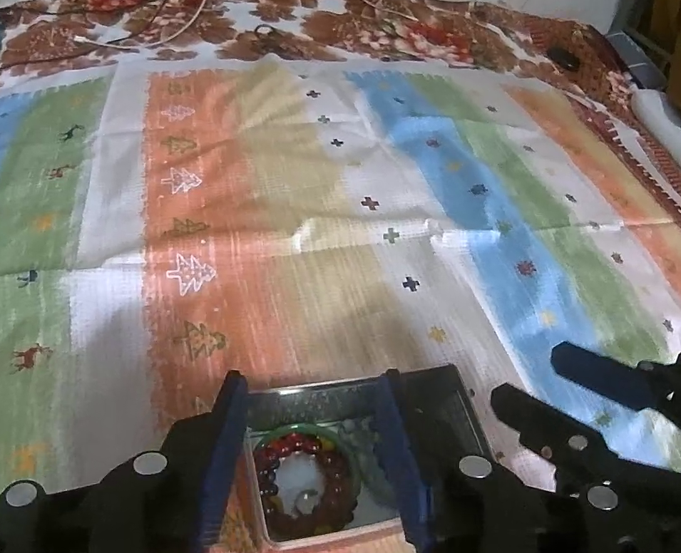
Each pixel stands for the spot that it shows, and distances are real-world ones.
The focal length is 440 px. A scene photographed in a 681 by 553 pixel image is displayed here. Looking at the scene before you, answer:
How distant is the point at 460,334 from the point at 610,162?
22.88 inches

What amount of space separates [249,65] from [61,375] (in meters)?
0.546

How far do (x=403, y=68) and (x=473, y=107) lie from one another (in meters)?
0.149

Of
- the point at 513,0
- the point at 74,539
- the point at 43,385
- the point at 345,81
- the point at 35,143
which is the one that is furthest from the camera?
the point at 513,0

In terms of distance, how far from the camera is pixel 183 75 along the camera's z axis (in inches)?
22.58

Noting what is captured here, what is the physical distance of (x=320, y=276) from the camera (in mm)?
385

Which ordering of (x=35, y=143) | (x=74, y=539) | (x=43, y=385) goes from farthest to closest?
1. (x=35, y=143)
2. (x=43, y=385)
3. (x=74, y=539)

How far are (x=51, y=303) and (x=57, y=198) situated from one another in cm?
14.2

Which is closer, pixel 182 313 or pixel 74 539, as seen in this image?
pixel 74 539

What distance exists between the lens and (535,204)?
52.4 centimetres

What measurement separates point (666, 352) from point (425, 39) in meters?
0.744

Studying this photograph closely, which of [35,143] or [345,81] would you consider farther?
[345,81]

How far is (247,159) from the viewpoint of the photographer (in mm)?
470

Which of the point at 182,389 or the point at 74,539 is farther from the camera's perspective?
the point at 182,389

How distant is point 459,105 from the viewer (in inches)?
26.46

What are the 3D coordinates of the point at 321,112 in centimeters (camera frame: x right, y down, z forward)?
(-2.3, -22.0, 56.0)

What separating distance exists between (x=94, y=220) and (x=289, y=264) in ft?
0.643

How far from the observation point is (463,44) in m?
0.840

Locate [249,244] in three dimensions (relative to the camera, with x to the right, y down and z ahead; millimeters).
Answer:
(-81, -28, 385)

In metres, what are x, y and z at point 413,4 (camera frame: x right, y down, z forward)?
(0.179, -0.624, 0.861)

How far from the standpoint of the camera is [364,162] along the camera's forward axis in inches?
19.65

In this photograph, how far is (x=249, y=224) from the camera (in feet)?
1.335

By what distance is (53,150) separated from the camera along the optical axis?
1.390 ft
